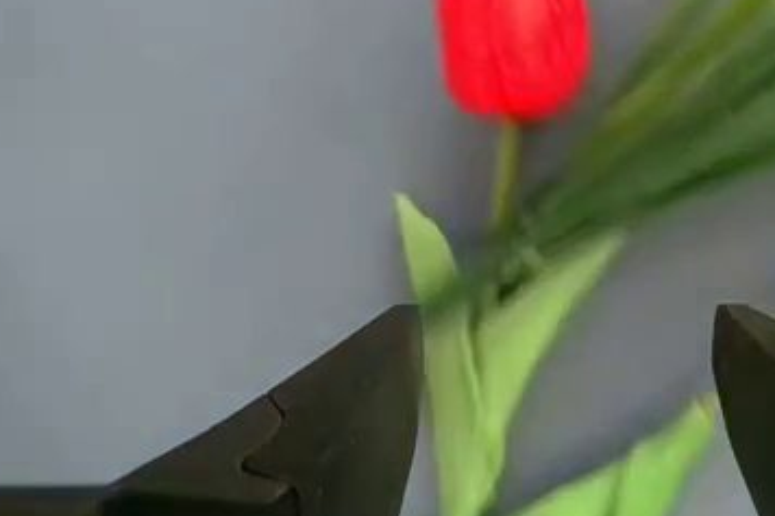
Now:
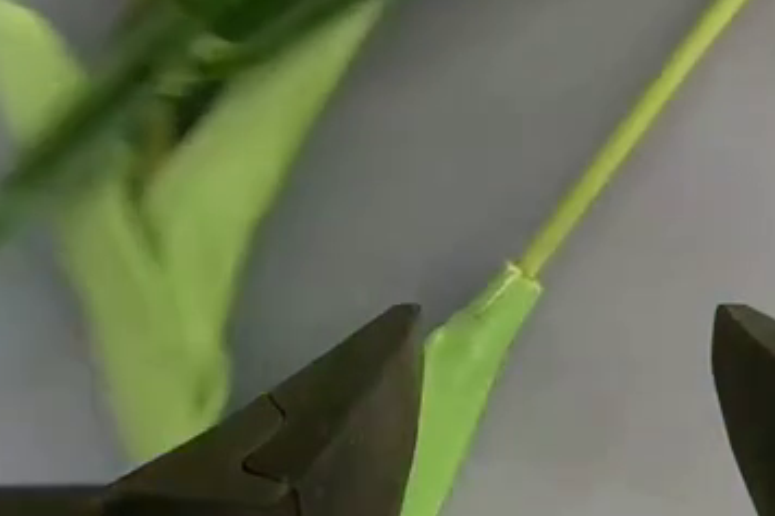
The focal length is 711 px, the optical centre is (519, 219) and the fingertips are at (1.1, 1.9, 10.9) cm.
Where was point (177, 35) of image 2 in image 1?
[512, 247]
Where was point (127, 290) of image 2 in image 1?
[461, 391]
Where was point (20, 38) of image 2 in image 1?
[428, 239]
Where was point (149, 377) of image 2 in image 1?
[466, 450]
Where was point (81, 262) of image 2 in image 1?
[440, 372]
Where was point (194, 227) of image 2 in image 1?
[502, 358]
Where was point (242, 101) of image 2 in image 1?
[539, 283]
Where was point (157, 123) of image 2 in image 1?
[494, 301]
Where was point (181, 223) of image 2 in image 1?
[495, 355]
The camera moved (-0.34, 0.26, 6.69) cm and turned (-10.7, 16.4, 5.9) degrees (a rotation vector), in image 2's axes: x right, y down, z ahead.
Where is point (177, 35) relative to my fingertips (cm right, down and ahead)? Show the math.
Match in image 1: (512, 247)
Lens distortion: small
Corrected for the turn = (512, 247) rotated by (10.7, -16.4, -5.9) degrees = (297, 123)
Parallax in x = 297 - 177 = 120 px
Pixels from centre = 297 - 519 = -222 px
Depth = (focal length · move right - pixels from centre · move ahead) / parallax = (711 · (-0.34) - (-222) · 6.69) / 120 = (-241.74 - (-1485.18)) / 120 = 1243.44 / 120 = 10.4 cm
Right of the camera = (x - centre x) · depth / focal length = (177 - 519) · 10.4 / 711 = -5.0 cm
Down from the camera = (y - centre y) · depth / focal length = (35 - 219) · 10.4 / 711 = -2.7 cm
Offset = (right, down, depth) - fingertips = (-5.0, -2.7, 10.4) - (1.1, 1.9, 10.9) = (-6.1, -4.6, -0.5) cm
If I closed now, would that point be between the fingertips? no
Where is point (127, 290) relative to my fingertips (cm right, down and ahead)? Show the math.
Match in image 1: (461, 391)
Lens distortion: small
Corrected for the turn = (461, 391) rotated by (10.7, -16.4, -5.9) degrees = (262, 277)
Parallax in x = 262 - 127 = 135 px
Pixels from centre = 262 - 519 = -257 px
Depth = (focal length · move right - pixels from centre · move ahead) / parallax = (711 · (-0.34) - (-257) · 6.69) / 135 = (-241.74 - (-1719.33)) / 135 = 1477.59 / 135 = 10.9 cm
Right of the camera = (x - centre x) · depth / focal length = (127 - 519) · 10.9 / 711 = -6.0 cm
Down from the camera = (y - centre y) · depth / focal length = (290 - 219) · 10.9 / 711 = 1.1 cm
Offset = (right, down, depth) - fingertips = (-6.0, 1.1, 10.9) - (1.1, 1.9, 10.9) = (-7.1, -0.8, 0.0) cm
If I closed now, would that point be between the fingertips? no
